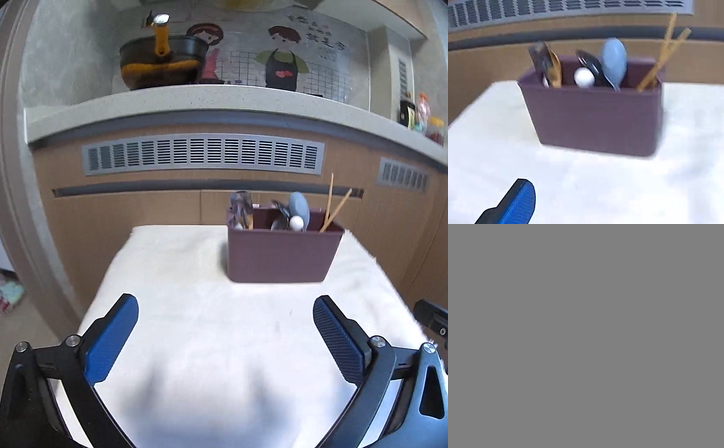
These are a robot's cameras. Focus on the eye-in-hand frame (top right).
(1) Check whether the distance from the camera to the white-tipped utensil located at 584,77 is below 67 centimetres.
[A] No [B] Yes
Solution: B
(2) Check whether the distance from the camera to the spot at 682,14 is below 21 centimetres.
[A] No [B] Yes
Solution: A
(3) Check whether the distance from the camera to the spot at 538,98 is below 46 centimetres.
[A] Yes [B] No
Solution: A
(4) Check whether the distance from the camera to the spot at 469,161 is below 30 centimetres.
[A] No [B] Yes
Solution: A
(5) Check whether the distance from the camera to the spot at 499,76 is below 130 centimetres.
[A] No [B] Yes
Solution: B
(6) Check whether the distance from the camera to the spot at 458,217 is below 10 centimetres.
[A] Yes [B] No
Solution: B
